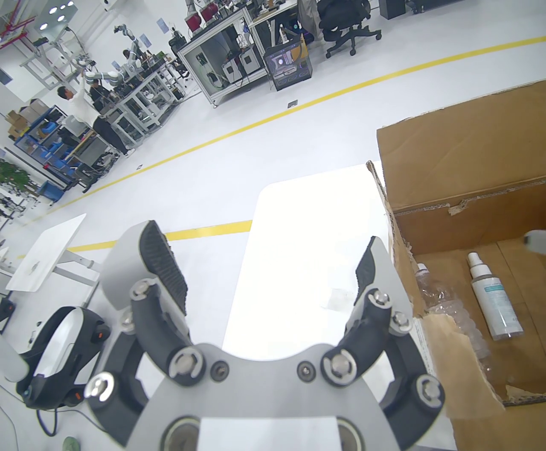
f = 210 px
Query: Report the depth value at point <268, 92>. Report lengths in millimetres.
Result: 2648 millimetres.
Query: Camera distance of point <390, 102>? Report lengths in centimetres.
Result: 155.1 centimetres.
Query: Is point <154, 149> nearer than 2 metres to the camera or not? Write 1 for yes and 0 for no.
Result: 0
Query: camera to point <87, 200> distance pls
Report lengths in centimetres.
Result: 373.9 centimetres.
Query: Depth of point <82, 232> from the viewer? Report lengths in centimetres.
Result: 298.1 centimetres.
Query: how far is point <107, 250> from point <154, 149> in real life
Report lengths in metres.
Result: 2.002 metres.
